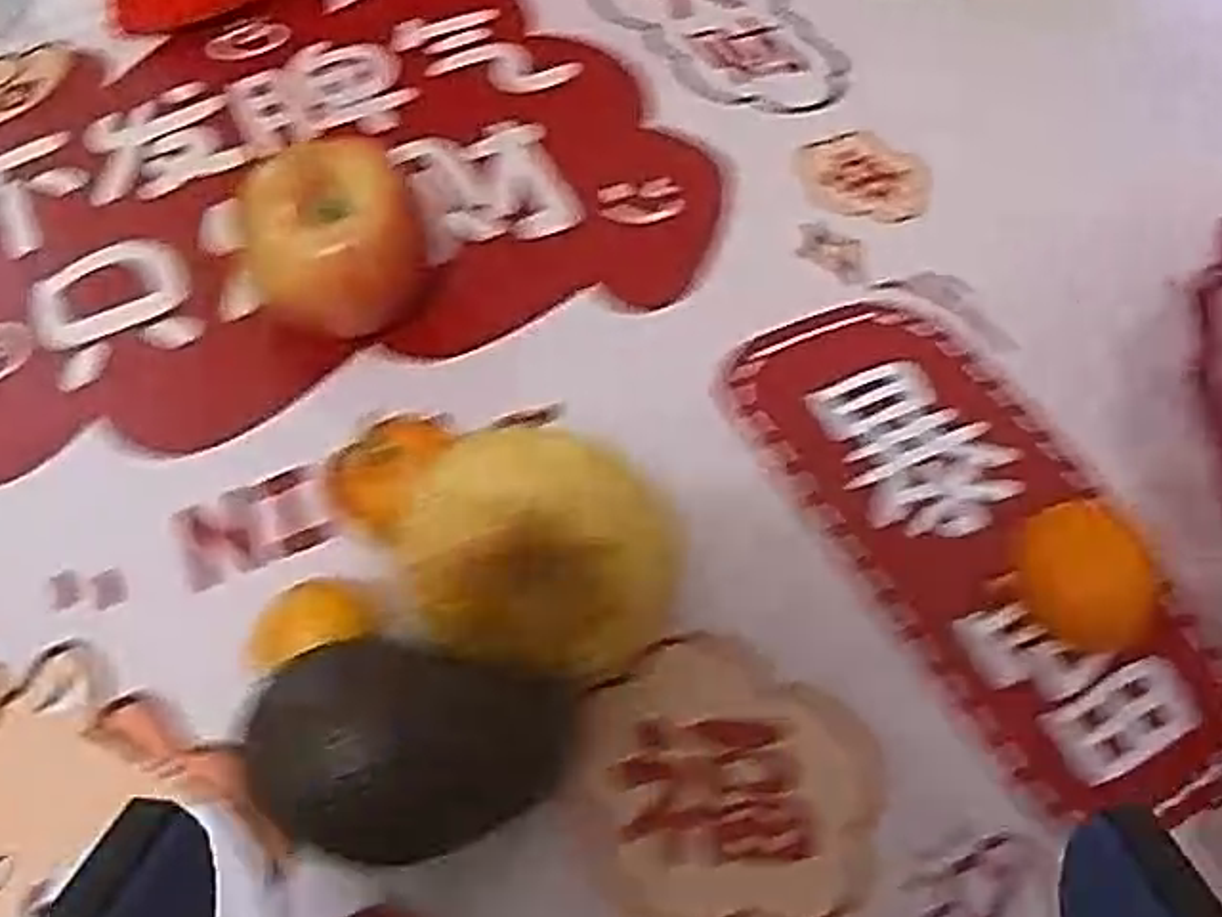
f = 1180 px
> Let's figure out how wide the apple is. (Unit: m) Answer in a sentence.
It measures about 0.058 m.
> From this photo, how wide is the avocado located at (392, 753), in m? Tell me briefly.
Roughly 0.053 m.
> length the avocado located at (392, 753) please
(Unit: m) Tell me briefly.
close to 0.075 m
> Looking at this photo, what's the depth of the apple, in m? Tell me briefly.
0.360 m from the camera.
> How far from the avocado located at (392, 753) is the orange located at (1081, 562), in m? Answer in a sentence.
The distance is about 0.191 m.
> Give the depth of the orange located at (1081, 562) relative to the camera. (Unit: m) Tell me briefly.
Approximately 0.309 m.
